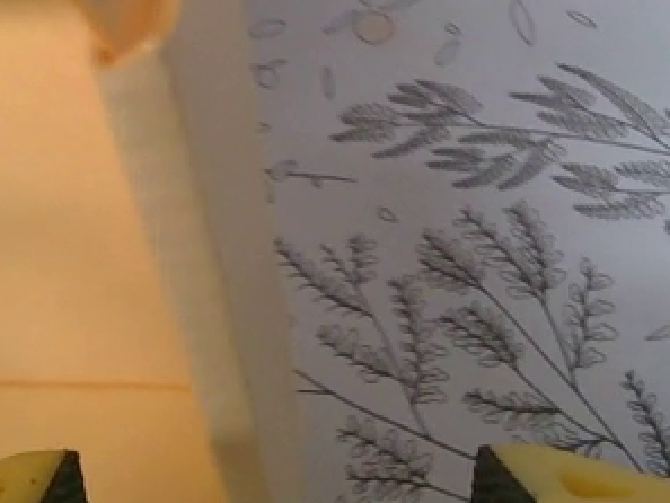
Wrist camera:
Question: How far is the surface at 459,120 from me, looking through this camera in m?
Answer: 0.199 m

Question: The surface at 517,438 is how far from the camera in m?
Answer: 0.175 m

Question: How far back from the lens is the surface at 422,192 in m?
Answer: 0.194 m

